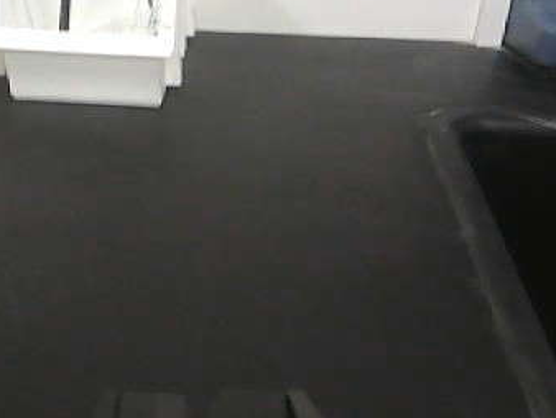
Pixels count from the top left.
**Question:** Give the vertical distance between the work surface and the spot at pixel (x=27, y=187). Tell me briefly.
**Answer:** Its height is 0 millimetres.

